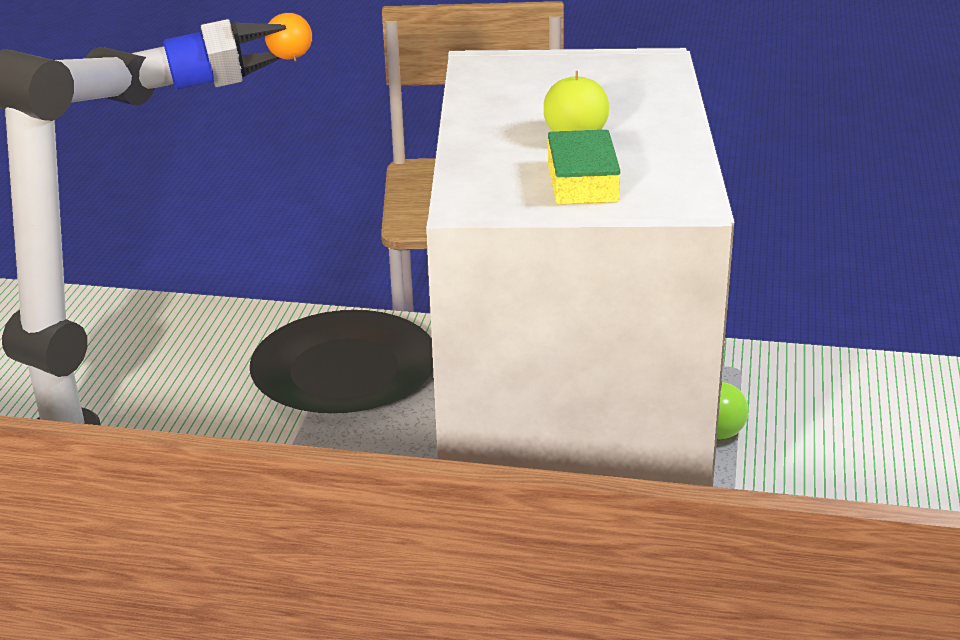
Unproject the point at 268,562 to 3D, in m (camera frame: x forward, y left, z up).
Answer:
(1.221, 0.181, -0.208)

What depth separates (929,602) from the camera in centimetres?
110.7

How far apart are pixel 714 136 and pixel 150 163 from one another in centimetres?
183.4

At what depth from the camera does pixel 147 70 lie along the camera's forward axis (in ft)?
6.425

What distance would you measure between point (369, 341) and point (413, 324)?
2.64 inches

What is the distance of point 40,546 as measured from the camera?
126.4 cm

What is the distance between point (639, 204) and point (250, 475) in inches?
19.79

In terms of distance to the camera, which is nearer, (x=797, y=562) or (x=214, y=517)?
(x=797, y=562)

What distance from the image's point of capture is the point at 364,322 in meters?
2.049

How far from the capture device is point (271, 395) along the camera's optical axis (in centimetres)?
188.9

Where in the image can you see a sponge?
[583, 167]

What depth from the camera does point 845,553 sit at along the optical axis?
43.21 inches

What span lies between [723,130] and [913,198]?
2.337ft

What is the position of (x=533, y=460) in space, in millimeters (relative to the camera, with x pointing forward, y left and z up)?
(1552, -58, -153)

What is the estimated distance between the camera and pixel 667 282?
1.428 metres

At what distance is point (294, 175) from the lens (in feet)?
14.719

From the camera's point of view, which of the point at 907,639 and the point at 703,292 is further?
the point at 703,292
